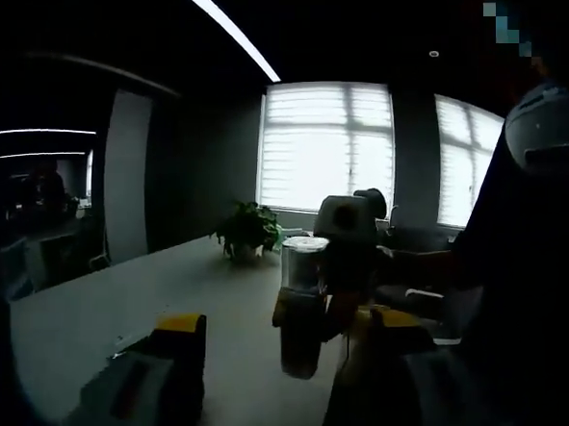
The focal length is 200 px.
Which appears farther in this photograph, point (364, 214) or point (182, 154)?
point (182, 154)

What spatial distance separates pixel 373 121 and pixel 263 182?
166.7 centimetres

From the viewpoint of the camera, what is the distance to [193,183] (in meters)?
2.876

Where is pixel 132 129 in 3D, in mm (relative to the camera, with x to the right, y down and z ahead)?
(-2171, -1228, 2125)

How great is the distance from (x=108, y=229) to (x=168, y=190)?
1.180 m

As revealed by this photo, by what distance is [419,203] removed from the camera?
6.844 ft

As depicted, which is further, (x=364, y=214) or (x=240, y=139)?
(x=240, y=139)

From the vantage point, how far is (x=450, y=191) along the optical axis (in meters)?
1.949

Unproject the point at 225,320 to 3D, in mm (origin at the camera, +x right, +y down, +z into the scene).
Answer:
(-198, 361, 594)

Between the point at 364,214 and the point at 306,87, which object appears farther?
the point at 306,87

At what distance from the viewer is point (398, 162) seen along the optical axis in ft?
6.983

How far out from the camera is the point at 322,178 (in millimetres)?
2495

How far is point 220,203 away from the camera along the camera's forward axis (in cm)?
282.5

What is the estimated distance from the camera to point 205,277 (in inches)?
35.37

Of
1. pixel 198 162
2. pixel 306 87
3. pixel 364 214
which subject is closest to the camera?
pixel 364 214

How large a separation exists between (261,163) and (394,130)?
5.923ft

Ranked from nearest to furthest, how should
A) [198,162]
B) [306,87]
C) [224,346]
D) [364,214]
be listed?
[364,214]
[224,346]
[306,87]
[198,162]

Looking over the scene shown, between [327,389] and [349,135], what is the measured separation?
2.534m

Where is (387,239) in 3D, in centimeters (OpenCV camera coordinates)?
(125.8, 31.9, 224.1)

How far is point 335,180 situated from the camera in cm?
244.8

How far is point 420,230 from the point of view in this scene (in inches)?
82.89

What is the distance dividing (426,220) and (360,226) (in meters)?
2.504

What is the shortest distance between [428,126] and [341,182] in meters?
1.439
